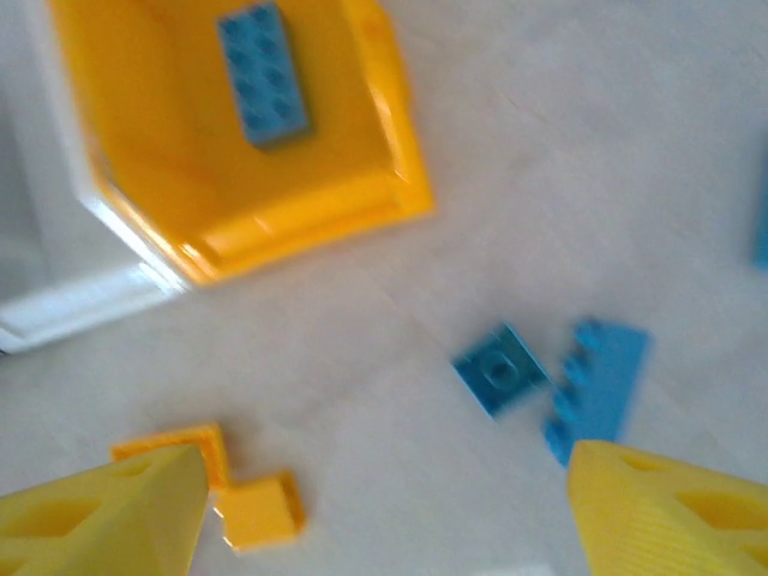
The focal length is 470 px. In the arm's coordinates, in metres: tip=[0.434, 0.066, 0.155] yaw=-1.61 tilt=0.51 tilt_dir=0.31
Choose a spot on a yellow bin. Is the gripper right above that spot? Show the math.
Yellow bin: pixel (207, 216)
Spot straight below the gripper: (440, 366)
Error right in the image ≈ -0.109 m
Error up in the image ≈ 0.074 m
Image right, in the arm's axes = (cos(yaw), sin(yaw)) = (cos(-1.61), sin(-1.61)) = (-0.039, -0.999)
Image up, in the arm's axes = (-sin(yaw), cos(yaw)) = (0.999, -0.039)
Move = error right · image right + error up · image up = -0.109 · (-0.039, -0.999) + 0.074 · (0.999, -0.039) = (0.078, 0.106) m
New position = tip + move = (0.434, 0.066) + (0.078, 0.106) = (0.512, 0.172) m
Distance to move = √(0.078² + 0.106²) = 0.132 m
Lined up (within 0.02 m)? 0.132 ≥ 0.02, so no
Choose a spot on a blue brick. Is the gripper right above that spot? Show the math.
Blue brick: pixel (604, 369)
Spot straight below the gripper: (440, 366)
Error right in the image ≈ 0.068 m
Error up in the image ≈ 0.005 m
Image right, in the arm's axes = (cos(yaw), sin(yaw)) = (cos(-1.61), sin(-1.61)) = (-0.039, -0.999)
Image up, in the arm's axes = (-sin(yaw), cos(yaw)) = (0.999, -0.039)
Move = error right · image right + error up · image up = 0.068 · (-0.039, -0.999) + 0.005 · (0.999, -0.039) = (0.002, -0.068) m
New position = tip + move = (0.434, 0.066) + (0.002, -0.068) = (0.436, -0.002) m
Distance to move = √(0.002² + (-0.068)²) = 0.068 m
Lined up (within 0.02 m)? 0.068 ≥ 0.02, so no
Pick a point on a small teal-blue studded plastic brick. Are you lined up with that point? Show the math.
Small teal-blue studded plastic brick: pixel (255, 39)
Spot straight below the gripper: (440, 366)
Error right in the image ≈ -0.083 m
Error up in the image ≈ 0.158 m
Image right, in the arm's axes = (cos(yaw), sin(yaw)) = (cos(-1.61), sin(-1.61)) = (-0.039, -0.999)
Image up, in the arm's axes = (-sin(yaw), cos(yaw)) = (0.999, -0.039)
Move = error right · image right + error up · image up = -0.083 · (-0.039, -0.999) + 0.158 · (0.999, -0.039) = (0.161, 0.077) m
New position = tip + move = (0.434, 0.066) + (0.161, 0.077) = (0.595, 0.143) m
Distance to move = √(0.161² + 0.077²) = 0.178 m
Lined up (within 0.02 m)? 0.178 ≥ 0.02, so no
